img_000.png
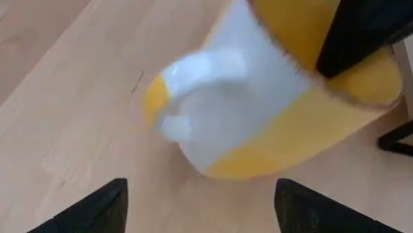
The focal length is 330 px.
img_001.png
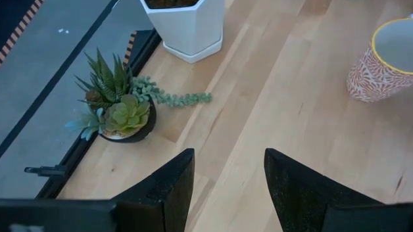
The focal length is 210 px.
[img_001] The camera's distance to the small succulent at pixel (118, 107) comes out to 31.1 cm.
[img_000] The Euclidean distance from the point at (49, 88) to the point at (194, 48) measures 12.7 cm.
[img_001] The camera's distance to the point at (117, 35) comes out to 167.4 cm.
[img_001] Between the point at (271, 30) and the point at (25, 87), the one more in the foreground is the point at (271, 30).
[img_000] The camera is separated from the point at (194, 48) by 29.1 cm.
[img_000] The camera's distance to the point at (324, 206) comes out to 8.5 cm.
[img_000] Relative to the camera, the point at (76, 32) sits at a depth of 26.1 cm.
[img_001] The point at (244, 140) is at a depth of 35.4 cm.
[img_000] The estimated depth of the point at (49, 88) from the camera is 23.0 cm.
